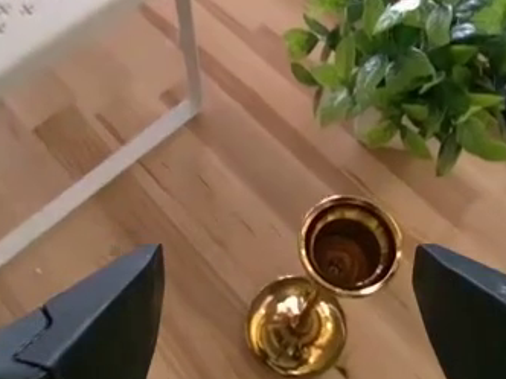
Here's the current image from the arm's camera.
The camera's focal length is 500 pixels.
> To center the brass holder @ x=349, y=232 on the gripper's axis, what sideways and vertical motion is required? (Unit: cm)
2.3cm right / 2.2cm down
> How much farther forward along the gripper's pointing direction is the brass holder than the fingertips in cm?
5.5cm
